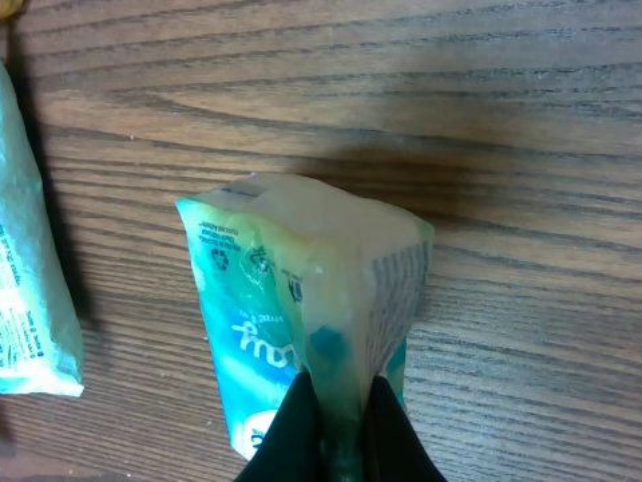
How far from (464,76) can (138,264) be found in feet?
0.42

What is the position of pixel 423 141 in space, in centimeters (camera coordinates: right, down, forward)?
(3.0, -2.9, 12.3)

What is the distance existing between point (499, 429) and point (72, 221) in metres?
0.17

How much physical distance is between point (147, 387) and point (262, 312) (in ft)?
0.37

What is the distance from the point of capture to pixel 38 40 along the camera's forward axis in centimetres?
15.4

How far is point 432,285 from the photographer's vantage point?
13.3 centimetres

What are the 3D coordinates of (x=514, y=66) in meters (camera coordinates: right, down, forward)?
(0.051, -0.046, 0.110)

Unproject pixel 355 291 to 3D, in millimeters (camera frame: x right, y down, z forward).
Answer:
(6, 9, 78)

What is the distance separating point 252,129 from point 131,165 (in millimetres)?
48

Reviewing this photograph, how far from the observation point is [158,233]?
16.0 cm

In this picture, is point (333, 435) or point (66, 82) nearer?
point (333, 435)

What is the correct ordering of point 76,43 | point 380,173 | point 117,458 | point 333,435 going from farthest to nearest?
point 117,458, point 76,43, point 380,173, point 333,435

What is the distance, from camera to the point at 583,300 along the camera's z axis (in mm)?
120

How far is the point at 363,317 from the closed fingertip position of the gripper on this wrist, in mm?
26

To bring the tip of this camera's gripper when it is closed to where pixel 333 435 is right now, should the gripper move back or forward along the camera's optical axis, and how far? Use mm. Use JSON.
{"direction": "back", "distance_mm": 19}

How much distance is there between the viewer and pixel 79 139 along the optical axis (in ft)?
0.52

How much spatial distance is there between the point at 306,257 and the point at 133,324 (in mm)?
123

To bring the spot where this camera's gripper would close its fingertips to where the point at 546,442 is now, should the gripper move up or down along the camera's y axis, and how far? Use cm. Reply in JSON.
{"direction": "down", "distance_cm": 3.1}

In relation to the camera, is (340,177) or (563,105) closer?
(563,105)

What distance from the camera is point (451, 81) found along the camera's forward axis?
0.12 metres

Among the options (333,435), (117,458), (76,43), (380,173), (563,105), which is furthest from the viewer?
(117,458)

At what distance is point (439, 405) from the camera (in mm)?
144

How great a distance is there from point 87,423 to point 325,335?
173mm

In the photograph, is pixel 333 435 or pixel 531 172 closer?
pixel 333 435

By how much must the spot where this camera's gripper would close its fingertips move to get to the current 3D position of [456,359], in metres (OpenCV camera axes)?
(0.036, 0.004, 0.043)

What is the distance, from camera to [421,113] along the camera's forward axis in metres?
0.12

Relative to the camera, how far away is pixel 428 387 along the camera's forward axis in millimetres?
143
